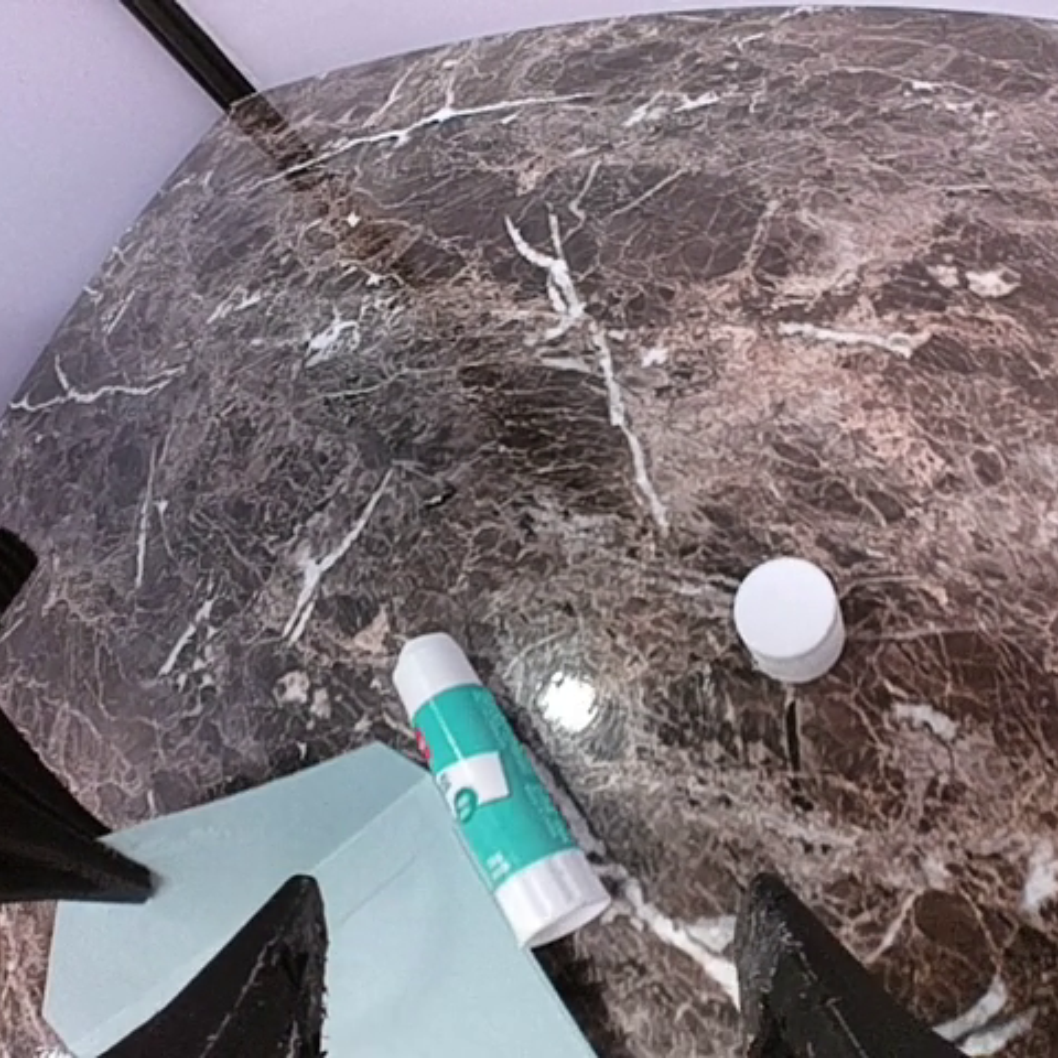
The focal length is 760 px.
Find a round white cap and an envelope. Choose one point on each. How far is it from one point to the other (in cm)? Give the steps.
Round white cap: at (785, 600), depth ~ 15.9 cm
Envelope: at (433, 979), depth ~ 17.5 cm
Offset in the image plane ~ 13.2 cm
Depth offset = 17.5 - 15.9 = 1.6 cm
Total distance = sqrt(offset in the image plane**2 + depth offset**2) = sqrt(13.2**2 + 1.6**2) = 13.3 cm
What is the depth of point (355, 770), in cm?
20.9
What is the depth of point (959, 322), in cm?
18.8
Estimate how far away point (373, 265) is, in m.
0.334
